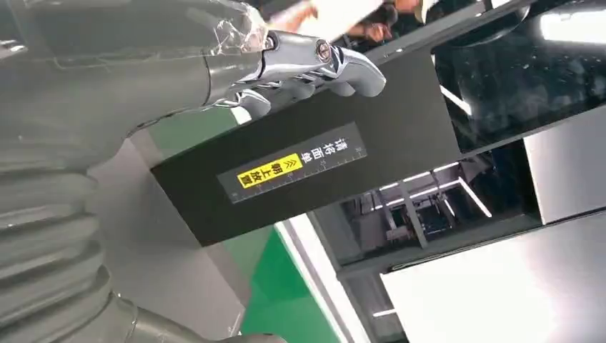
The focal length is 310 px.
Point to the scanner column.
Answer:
(307,164)

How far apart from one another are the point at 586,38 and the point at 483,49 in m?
0.10

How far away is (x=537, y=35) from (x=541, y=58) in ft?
0.08

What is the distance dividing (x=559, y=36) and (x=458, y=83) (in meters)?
0.11

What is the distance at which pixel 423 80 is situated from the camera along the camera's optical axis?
34.7 cm

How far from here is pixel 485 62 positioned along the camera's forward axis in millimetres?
333

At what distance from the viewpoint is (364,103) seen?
36.4 cm

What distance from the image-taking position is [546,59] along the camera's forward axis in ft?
1.07

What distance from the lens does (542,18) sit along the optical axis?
0.31m

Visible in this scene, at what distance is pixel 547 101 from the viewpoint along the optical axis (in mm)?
342

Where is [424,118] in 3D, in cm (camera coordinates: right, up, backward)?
(13.8, 6.4, -36.3)

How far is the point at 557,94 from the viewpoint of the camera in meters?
0.34

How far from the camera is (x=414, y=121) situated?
0.37 meters

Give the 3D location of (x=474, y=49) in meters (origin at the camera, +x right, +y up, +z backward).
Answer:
(0.181, 0.134, -0.330)
